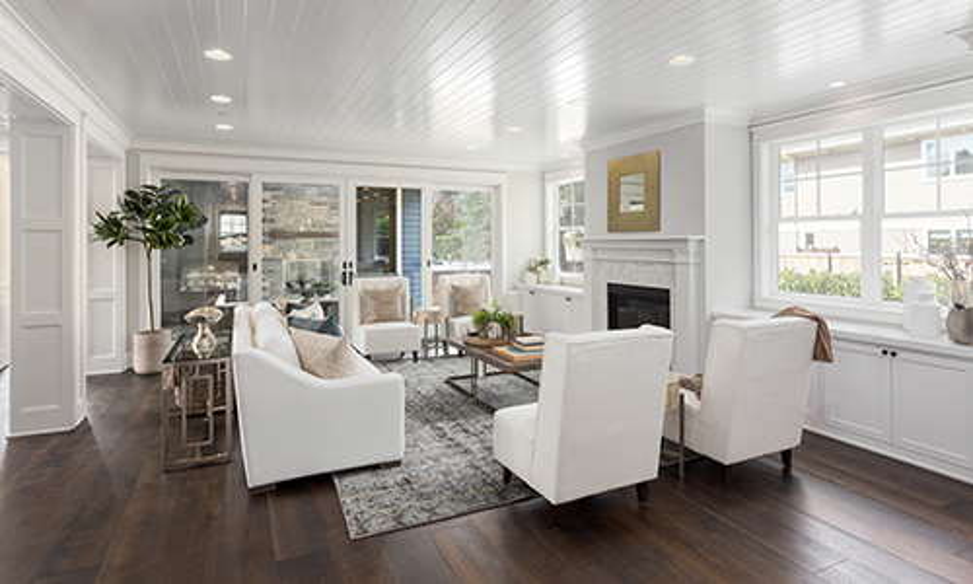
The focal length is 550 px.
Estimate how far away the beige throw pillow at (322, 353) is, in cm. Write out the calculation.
Edges: (290, 328), (355, 372)
Actual size ~ 45.5 cm
Apparent size = sqrt((355 - 290)**2 + (372 - 328)**2) = 78 px
Depth = focal length * actual size / apparent size = 550 * 45.5 / 78 = 320.8 cm
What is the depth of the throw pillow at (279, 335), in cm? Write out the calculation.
Edges: (266, 302), (291, 365)
Actual size ~ 39.5 cm
Apparent size = sqrt((291 - 266)**2 + (365 - 302)**2) = 68 px
Depth = focal length * actual size / apparent size = 550 * 39.5 / 68 = 319.5 cm
